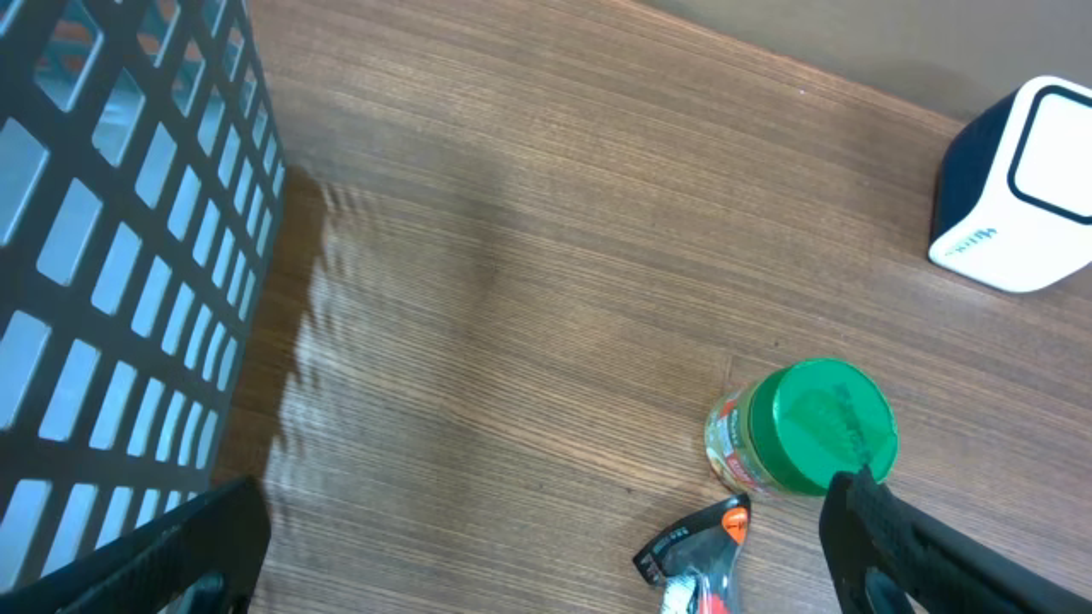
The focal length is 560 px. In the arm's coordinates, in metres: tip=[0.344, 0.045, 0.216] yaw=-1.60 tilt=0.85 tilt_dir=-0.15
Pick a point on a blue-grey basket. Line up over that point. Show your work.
Blue-grey basket: at (142, 161)
Going straight down, the gripper lands at: (486, 523)
Gap right in the image ≈ -0.118 m
Gap up in the image ≈ 0.100 m
Image right, in the arm's axes = (cos(yaw), sin(yaw)) = (cos(-1.60), sin(-1.60)) = (-0.029, -1.000)
Image up, in the arm's axes = (-sin(yaw), cos(yaw)) = (1.000, -0.029)
Move = gap right × image right + gap up × image up = -0.118 × (-0.029, -1.000) + 0.100 × (1.000, -0.029) = (0.103, 0.115) m
Target = tip + move = (0.344, 0.045) + (0.103, 0.115) = (0.447, 0.160) m
Distance to move = √(0.103² + 0.115²) = 0.154 m
Lined up before the move (within 0.02 m)? 0.154 ≥ 0.02, so no
